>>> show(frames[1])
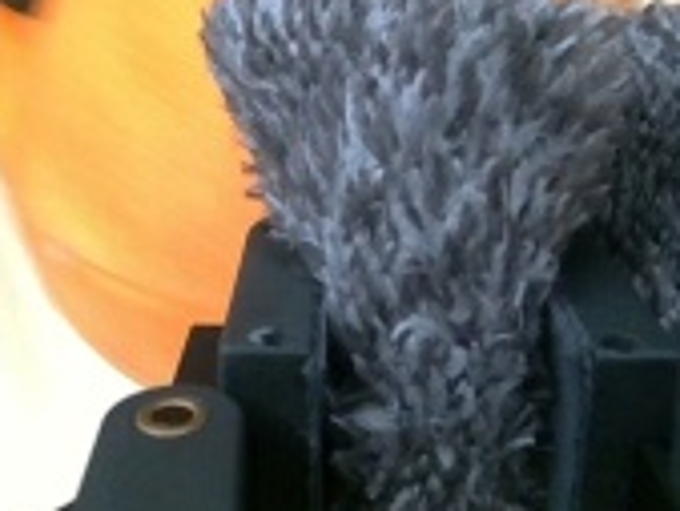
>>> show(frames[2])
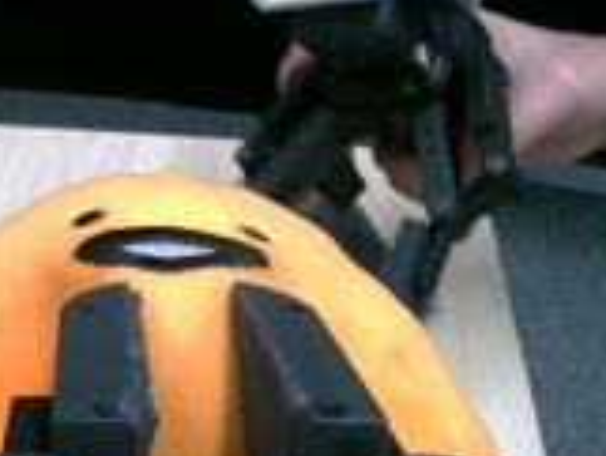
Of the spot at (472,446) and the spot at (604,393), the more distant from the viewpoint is the spot at (604,393).
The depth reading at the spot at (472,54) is 12.8 in.
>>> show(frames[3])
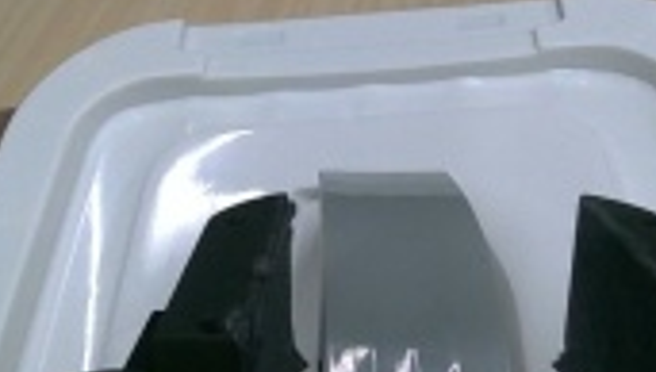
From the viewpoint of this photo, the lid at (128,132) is 7.8 in away.
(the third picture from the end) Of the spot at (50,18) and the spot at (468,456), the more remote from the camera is the spot at (50,18).
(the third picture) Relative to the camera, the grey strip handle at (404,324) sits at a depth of 3.6 in.
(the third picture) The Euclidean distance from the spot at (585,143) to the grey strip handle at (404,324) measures 4.0 in.
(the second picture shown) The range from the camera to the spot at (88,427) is 2.8 in.
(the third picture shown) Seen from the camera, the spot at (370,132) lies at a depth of 7.4 in.
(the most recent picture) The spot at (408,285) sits 3.7 in from the camera.
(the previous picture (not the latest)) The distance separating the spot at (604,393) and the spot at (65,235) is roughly 51.6 in.
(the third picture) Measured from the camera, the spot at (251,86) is 7.8 in away.
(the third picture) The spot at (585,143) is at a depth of 7.0 in.
